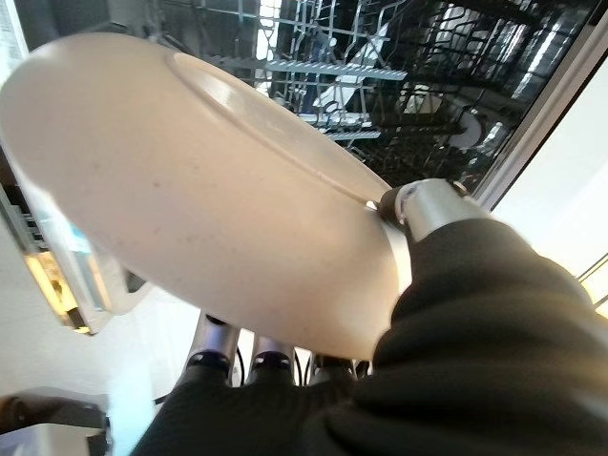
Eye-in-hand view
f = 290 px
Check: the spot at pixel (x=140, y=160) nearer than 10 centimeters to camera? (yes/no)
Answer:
Yes
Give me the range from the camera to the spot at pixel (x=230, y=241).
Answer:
It's about 0.075 meters away.
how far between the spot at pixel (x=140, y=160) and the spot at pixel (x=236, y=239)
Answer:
Estimated: 0.031 meters.
